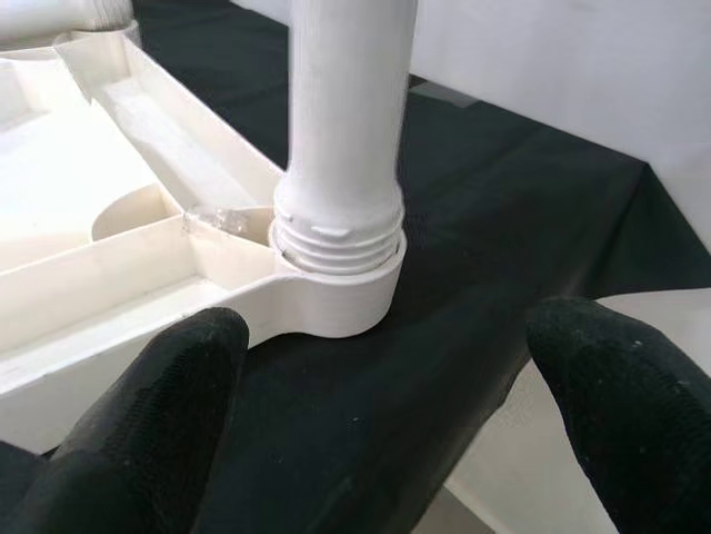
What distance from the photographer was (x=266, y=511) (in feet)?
0.470

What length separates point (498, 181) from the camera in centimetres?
30.7

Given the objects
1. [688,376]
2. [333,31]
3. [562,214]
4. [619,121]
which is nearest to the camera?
[688,376]

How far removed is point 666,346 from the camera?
7.3 cm

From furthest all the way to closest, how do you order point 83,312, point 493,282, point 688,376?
point 493,282 > point 83,312 > point 688,376

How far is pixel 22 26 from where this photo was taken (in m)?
0.312

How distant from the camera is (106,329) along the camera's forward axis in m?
0.177

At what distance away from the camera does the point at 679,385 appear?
2.58 inches

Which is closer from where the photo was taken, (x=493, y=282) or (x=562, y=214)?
(x=493, y=282)

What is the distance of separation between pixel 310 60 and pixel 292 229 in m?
0.061

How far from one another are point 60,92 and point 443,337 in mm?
296

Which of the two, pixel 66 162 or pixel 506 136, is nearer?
pixel 66 162

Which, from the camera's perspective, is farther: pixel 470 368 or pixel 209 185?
pixel 209 185

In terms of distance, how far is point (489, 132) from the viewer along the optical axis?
14.20 inches

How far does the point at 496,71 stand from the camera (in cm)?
38.7

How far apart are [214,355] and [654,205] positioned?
14.11 inches

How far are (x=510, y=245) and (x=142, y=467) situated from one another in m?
0.230

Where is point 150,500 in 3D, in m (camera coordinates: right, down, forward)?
(-0.028, 0.031, 0.061)

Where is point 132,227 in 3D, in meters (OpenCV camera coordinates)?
(-0.095, -0.017, 0.188)

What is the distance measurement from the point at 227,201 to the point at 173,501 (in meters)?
0.206

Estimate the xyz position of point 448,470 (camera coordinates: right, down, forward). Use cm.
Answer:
(3.4, 7.9, 17.9)

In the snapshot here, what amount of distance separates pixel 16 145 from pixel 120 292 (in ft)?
0.573

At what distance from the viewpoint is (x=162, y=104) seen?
0.322 meters
